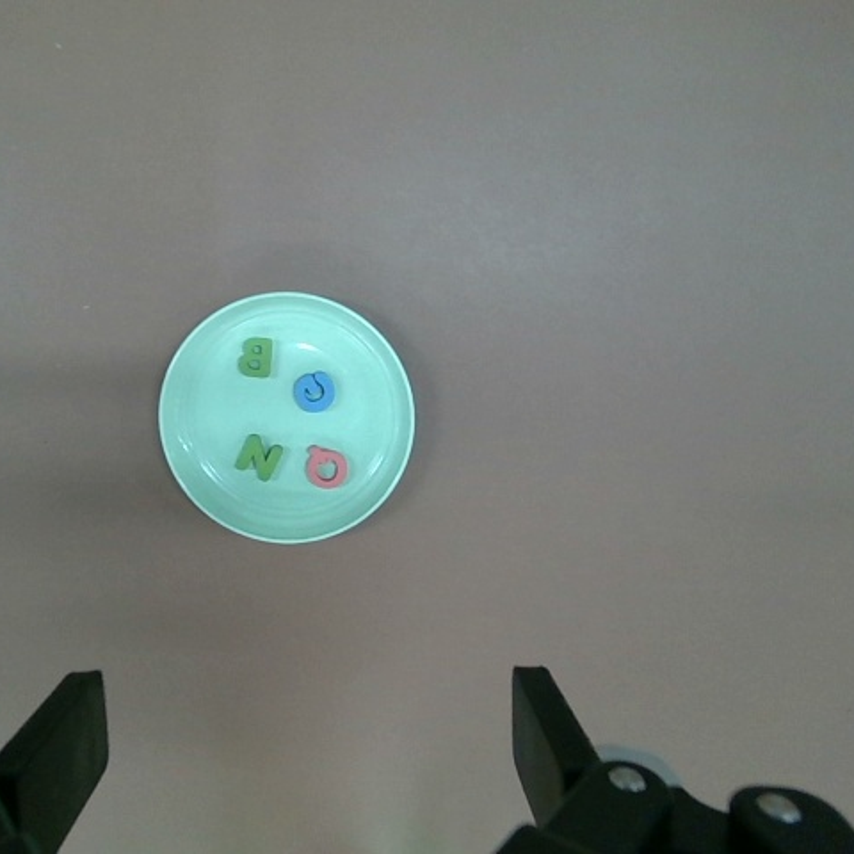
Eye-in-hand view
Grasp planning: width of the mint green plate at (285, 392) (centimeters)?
roughly 19.8cm
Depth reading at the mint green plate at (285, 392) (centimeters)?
roughly 55.2cm
